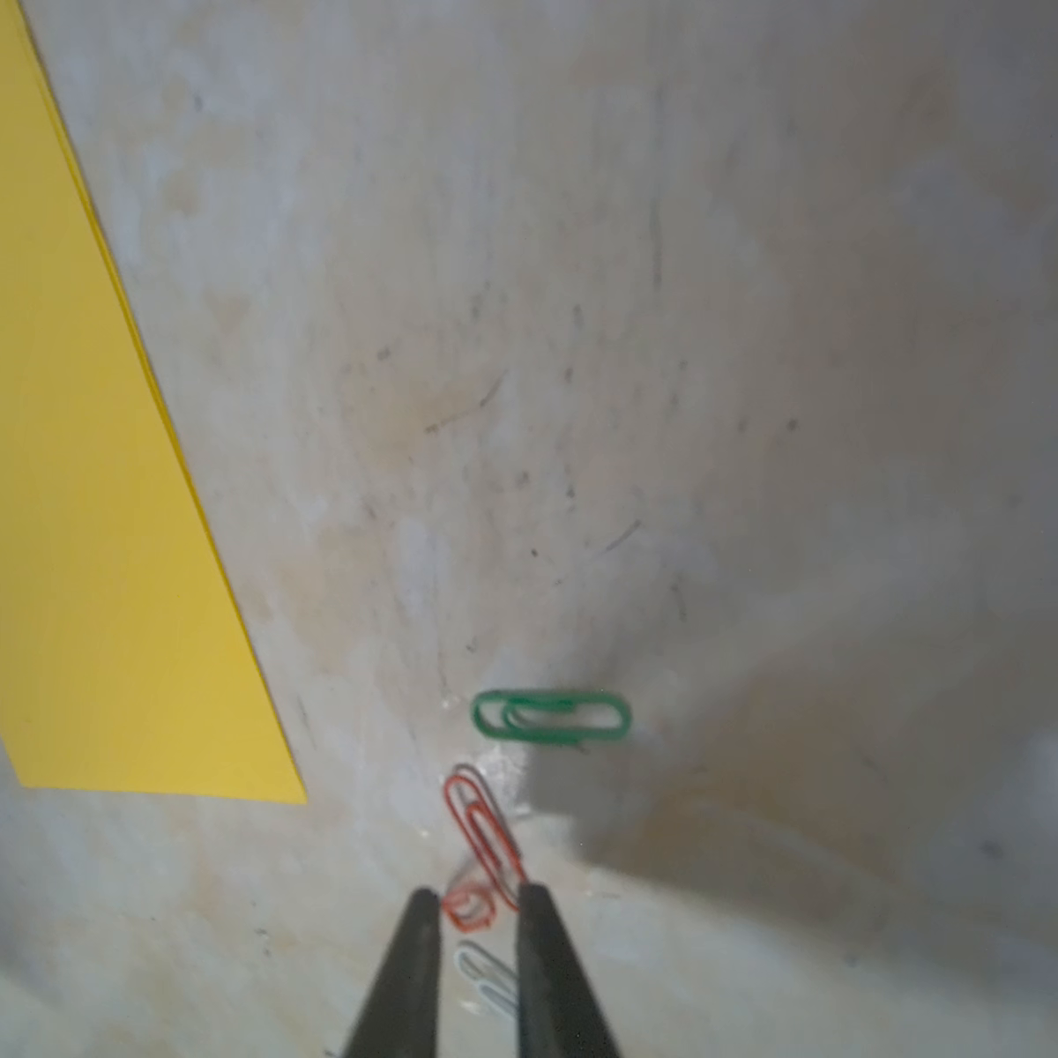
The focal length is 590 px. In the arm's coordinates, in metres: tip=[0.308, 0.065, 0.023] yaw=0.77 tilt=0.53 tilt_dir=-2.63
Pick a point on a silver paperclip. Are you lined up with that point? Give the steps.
Silver paperclip: at (488, 984)
Spot straight below the gripper: (522, 847)
Gap right in the picture ≈ -0.007 m
Gap up in the picture ≈ -0.037 m
Picture right, in the arm's axes = (cos(yaw), sin(yaw)) = (cos(0.77), sin(0.77)) = (0.718, 0.696)
Picture up, in the arm's axes = (-sin(yaw), cos(yaw)) = (-0.696, 0.718)
Move = gap right × picture right + gap up × picture up = -0.007 × (0.718, 0.696) + (-0.037) × (-0.696, 0.718) = (0.021, -0.031) m
New position = tip + move = (0.308, 0.065) + (0.021, -0.031) = (0.329, 0.034) m
Length of the move = √(0.021² + (-0.031)²) = 0.037 m
Lined up (within 0.02 m)? 0.037 ≥ 0.02, so no
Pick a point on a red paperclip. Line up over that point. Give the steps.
Red paperclip: at (482, 830)
Spot straight below the gripper: (522, 847)
Gap right in the picture ≈ -0.008 m
Gap up in the picture ≈ -0.001 m
Picture right, in the arm's axes = (cos(yaw), sin(yaw)) = (cos(0.77), sin(0.77)) = (0.718, 0.696)
Picture up, in the arm's axes = (-sin(yaw), cos(yaw)) = (-0.696, 0.718)
Move = gap right × picture right + gap up × picture up = -0.008 × (0.718, 0.696) + (-0.001) × (-0.696, 0.718) = (-0.005, -0.006) m
New position = tip + move = (0.308, 0.065) + (-0.005, -0.006) = (0.303, 0.059) m
Length of the move = √((-0.005)² + (-0.006)²) = 0.008 m
Lined up to begin with (within 0.02 m)? 0.008 < 0.02, so yes
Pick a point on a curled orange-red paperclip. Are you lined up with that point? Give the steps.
Curled orange-red paperclip: at (466, 902)
Spot straight below the gripper: (522, 847)
Gap right in the picture ≈ -0.011 m
Gap up in the picture ≈ -0.019 m
Picture right, in the arm's axes = (cos(yaw), sin(yaw)) = (cos(0.77), sin(0.77)) = (0.718, 0.696)
Picture up, in the arm's axes = (-sin(yaw), cos(yaw)) = (-0.696, 0.718)
Move = gap right × picture right + gap up × picture up = -0.011 × (0.718, 0.696) + (-0.019) × (-0.696, 0.718) = (0.005, -0.021) m
New position = tip + move = (0.308, 0.065) + (0.005, -0.021) = (0.313, 0.044) m
Length of the move = √(0.005² + (-0.021)²) = 0.022 m
Lined up (within 0.02 m)? 0.022 ≥ 0.02, so no
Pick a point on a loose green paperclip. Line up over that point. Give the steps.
Loose green paperclip: at (552, 716)
Spot straight below the gripper: (522, 847)
Gap right in the picture ≈ 0.005 m
Gap up in the picture ≈ 0.026 m
Picture right, in the arm's axes = (cos(yaw), sin(yaw)) = (cos(0.77), sin(0.77)) = (0.718, 0.696)
Picture up, in the arm's axes = (-sin(yaw), cos(yaw)) = (-0.696, 0.718)
Move = gap right × picture right + gap up × picture up = 0.005 × (0.718, 0.696) + 0.026 × (-0.696, 0.718) = (-0.015, 0.022) m
New position = tip + move = (0.308, 0.065) + (-0.015, 0.022) = (0.293, 0.087) m
Length of the move = √((-0.015)² + 0.022²) = 0.027 m
Lined up to begin with (within 0.02 m)? 0.027 ≥ 0.02, so no
